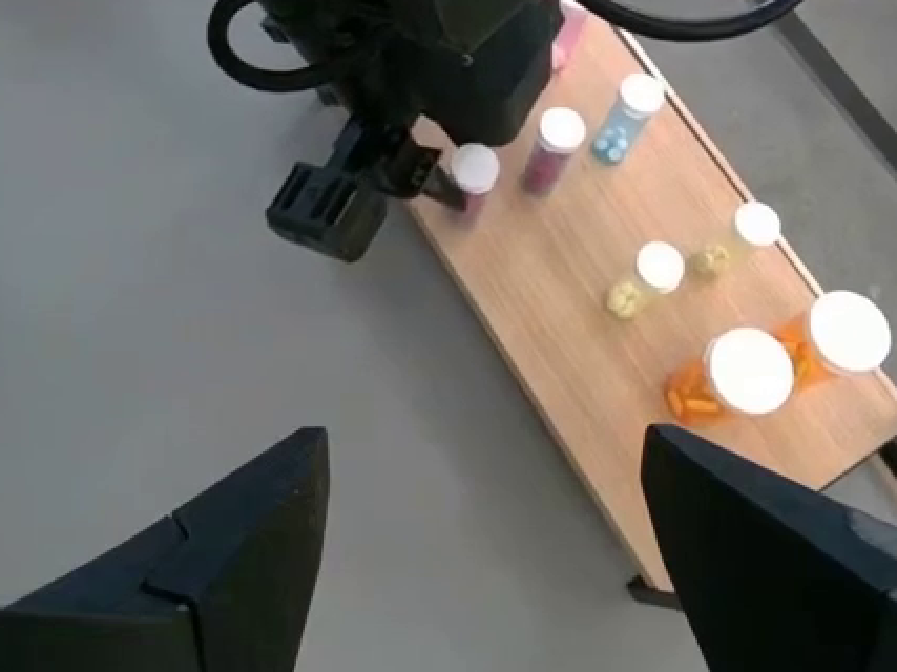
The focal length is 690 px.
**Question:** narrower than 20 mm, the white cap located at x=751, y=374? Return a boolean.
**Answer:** False

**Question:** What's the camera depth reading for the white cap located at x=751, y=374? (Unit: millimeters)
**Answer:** 346

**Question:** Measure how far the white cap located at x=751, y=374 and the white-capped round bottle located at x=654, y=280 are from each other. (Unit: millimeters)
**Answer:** 68

